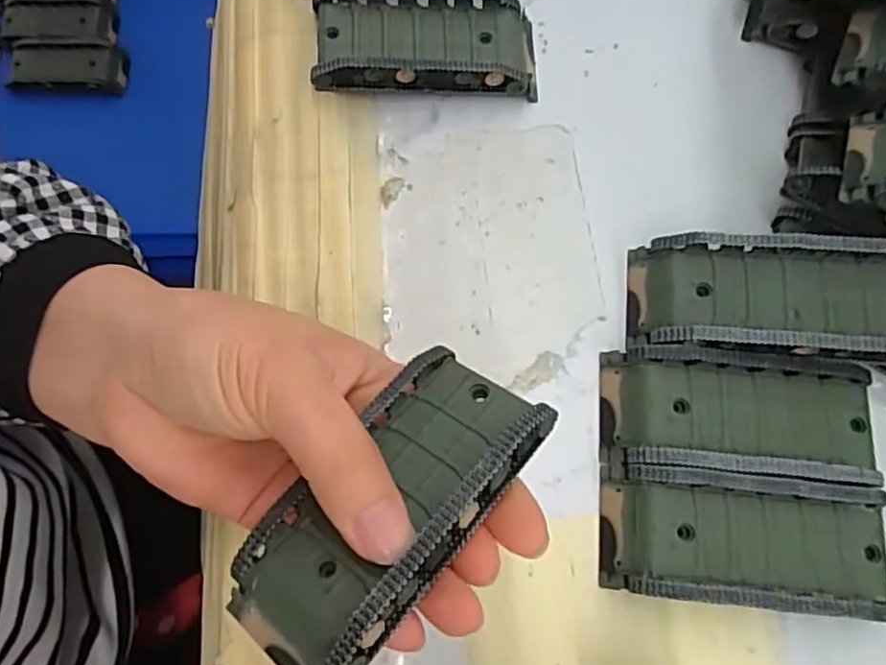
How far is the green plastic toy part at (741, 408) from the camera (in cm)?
24.0
